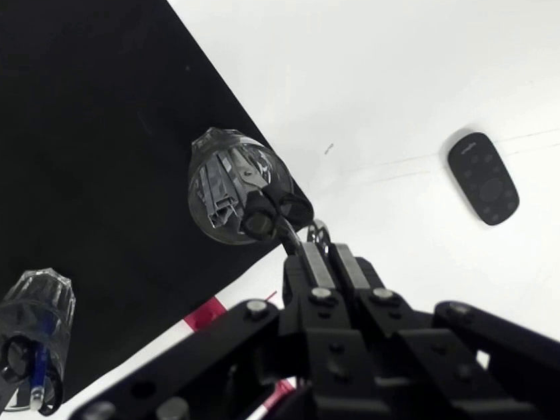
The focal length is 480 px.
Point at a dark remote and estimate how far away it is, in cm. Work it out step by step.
Location: (475, 161)
Edge pixels: (463, 191), (504, 166)
Apparent size = sqrt((504 - 463)**2 + (191 - 166)**2) = 48 px
Real size ~ 5.1 cm
Distance from the camera = focal length * real size / apparent size = 480 * 5.1 / 48 = 51.0 cm
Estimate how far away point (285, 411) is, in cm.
9.3
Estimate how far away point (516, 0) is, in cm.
46.6
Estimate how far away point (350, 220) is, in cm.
52.7
